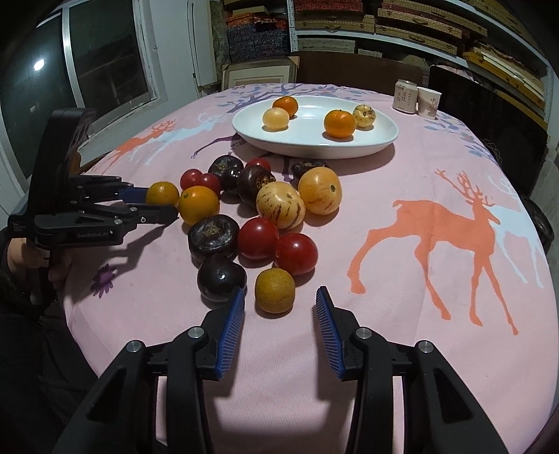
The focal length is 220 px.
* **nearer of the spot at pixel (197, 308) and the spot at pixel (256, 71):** spot at pixel (197, 308)
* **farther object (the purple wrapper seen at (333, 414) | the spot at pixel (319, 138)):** no purple wrapper in view
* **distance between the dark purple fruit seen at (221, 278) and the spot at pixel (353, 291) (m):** 0.088
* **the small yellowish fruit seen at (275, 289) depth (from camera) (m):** 0.123
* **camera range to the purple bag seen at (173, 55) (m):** not visible
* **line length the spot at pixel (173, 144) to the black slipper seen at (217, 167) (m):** not in frame
